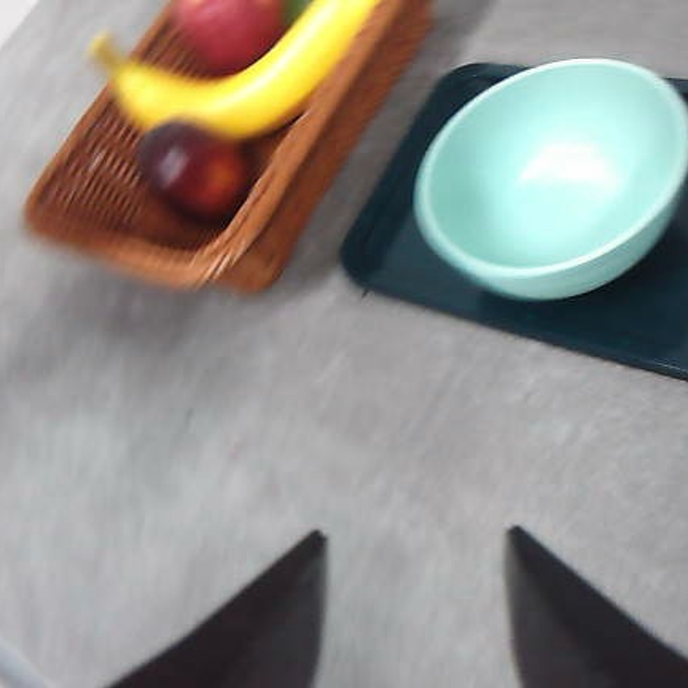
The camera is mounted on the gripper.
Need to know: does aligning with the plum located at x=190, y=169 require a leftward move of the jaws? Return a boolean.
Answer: true
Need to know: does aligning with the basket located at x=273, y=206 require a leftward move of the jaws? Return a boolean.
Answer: true
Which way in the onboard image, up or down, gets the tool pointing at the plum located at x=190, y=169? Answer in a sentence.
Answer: Nudge it up.
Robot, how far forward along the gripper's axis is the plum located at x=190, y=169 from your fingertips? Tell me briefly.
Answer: The plum located at x=190, y=169: 13.1 inches.
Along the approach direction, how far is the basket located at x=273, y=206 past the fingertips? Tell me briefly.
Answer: 11.3 inches ahead.
